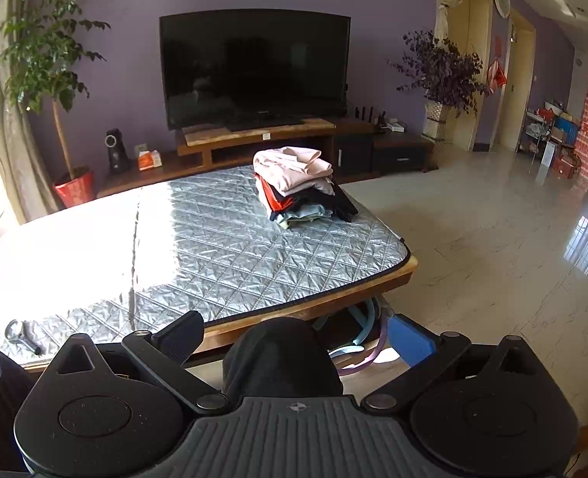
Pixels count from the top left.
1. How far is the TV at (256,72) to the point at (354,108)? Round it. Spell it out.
eighty-five centimetres
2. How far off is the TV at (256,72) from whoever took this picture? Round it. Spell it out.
one hundred thirty-six centimetres
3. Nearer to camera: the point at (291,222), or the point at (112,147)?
the point at (291,222)
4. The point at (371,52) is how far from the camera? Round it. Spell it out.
one hundred seventy centimetres
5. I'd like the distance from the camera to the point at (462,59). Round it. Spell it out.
one hundred fifty-seven centimetres
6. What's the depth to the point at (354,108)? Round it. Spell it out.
one hundred ninety-two centimetres
